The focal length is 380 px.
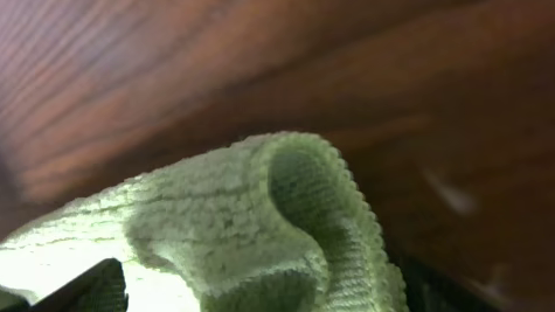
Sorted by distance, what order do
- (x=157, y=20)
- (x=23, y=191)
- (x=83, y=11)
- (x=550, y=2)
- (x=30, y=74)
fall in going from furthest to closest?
1. (x=23, y=191)
2. (x=30, y=74)
3. (x=83, y=11)
4. (x=157, y=20)
5. (x=550, y=2)

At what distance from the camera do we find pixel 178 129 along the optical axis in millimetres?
134

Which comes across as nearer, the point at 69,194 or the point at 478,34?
the point at 478,34

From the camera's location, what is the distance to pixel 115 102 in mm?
153

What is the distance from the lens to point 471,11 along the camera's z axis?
0.079 metres

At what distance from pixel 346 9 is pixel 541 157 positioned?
0.053m

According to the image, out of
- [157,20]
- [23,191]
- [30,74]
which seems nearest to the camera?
[157,20]

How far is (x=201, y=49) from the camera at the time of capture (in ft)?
0.397

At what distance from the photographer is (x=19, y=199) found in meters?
0.227

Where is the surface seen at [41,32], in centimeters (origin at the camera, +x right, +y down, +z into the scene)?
(-11.5, -6.0, 17.5)

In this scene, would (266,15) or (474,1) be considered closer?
(474,1)

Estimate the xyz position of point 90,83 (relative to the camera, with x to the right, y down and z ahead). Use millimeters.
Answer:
(-82, -32, 160)

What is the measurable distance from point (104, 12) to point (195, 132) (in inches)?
2.58

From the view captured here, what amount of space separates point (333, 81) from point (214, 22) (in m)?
0.044

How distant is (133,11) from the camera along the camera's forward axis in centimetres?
13.6

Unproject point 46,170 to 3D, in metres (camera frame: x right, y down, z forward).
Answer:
(-0.126, 0.008, 0.199)

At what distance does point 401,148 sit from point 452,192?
0.015 metres

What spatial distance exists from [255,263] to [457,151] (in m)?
0.050

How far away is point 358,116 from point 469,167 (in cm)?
2.8

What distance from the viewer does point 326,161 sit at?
8.0cm

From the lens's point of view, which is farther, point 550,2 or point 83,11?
point 83,11

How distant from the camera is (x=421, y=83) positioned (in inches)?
3.42

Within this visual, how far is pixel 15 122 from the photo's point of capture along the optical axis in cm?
21.0
